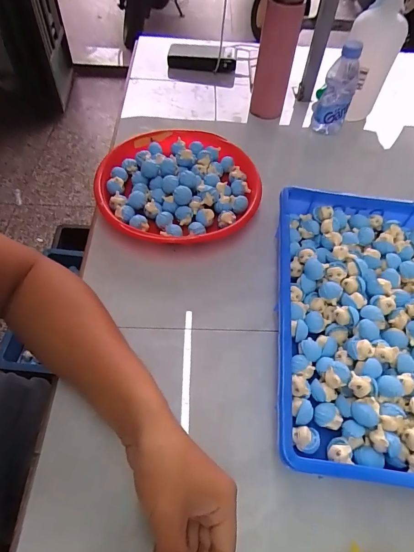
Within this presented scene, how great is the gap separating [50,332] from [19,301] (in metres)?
0.055

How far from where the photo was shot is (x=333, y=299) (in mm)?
434

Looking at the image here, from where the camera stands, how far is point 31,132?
1.762 meters

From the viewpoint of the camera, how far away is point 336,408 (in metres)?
0.373

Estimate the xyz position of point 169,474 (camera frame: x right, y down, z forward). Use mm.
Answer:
(-31, 162, 283)

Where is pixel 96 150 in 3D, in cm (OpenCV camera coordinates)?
(-54.0, -61.3, 169.2)

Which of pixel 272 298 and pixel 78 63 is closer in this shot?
pixel 272 298

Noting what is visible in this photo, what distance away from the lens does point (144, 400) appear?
313mm

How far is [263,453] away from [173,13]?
102.24 inches

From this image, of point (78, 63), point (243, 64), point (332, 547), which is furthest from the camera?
point (78, 63)

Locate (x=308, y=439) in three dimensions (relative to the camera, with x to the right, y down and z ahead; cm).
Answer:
(10.3, 16.6, 35.1)

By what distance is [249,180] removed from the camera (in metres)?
0.557

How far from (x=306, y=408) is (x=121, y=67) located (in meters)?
2.209

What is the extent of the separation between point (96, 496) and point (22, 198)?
1.442 meters

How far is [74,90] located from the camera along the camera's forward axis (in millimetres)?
1876

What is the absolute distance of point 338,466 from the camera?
306 millimetres

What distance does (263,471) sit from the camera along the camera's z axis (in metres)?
0.363

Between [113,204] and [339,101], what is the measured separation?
1.464 ft

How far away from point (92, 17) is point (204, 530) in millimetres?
2644

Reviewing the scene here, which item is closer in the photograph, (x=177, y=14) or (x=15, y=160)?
(x=15, y=160)

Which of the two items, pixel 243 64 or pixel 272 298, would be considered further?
pixel 243 64

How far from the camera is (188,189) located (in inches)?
20.16

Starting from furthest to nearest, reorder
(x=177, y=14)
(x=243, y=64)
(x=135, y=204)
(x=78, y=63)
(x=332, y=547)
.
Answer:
(x=177, y=14), (x=78, y=63), (x=243, y=64), (x=135, y=204), (x=332, y=547)
